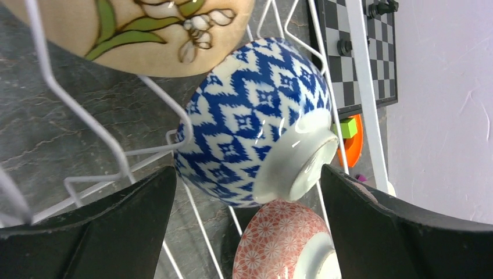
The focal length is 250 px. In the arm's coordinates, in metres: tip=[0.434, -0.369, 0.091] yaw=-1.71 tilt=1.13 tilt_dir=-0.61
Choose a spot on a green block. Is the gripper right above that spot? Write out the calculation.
Green block: pixel (348, 123)
Going straight down, the gripper lands at: (247, 171)
Gap right in the image ≈ 0.249 m
Gap up in the image ≈ 0.055 m
Image right, in the arm's axes = (cos(yaw), sin(yaw)) = (cos(-1.71), sin(-1.71)) = (-0.139, -0.990)
Image up, in the arm's axes = (-sin(yaw), cos(yaw)) = (0.990, -0.139)
Move = gap right × image right + gap up × image up = 0.249 × (-0.139, -0.990) + 0.055 × (0.990, -0.139) = (0.020, -0.254) m
Target = tip + move = (0.434, -0.369) + (0.020, -0.254) = (0.454, -0.623) m
Distance to move = √(0.020² + (-0.254)²) = 0.255 m
Lined up (within 0.02 m)? 0.255 ≥ 0.02, so no
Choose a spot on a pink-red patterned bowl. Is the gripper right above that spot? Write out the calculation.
Pink-red patterned bowl: pixel (285, 251)
Going straight down, the gripper lands at: (247, 171)
Gap right in the image ≈ 0.057 m
Gap up in the image ≈ -0.066 m
Image right, in the arm's axes = (cos(yaw), sin(yaw)) = (cos(-1.71), sin(-1.71)) = (-0.139, -0.990)
Image up, in the arm's axes = (-sin(yaw), cos(yaw)) = (0.990, -0.139)
Move = gap right × image right + gap up × image up = 0.057 × (-0.139, -0.990) + (-0.066) × (0.990, -0.139) = (-0.073, -0.047) m
Target = tip + move = (0.434, -0.369) + (-0.073, -0.047) = (0.361, -0.416) m
Distance to move = √((-0.073)² + (-0.047)²) = 0.087 m
Lined up (within 0.02 m)? 0.087 ≥ 0.02, so no
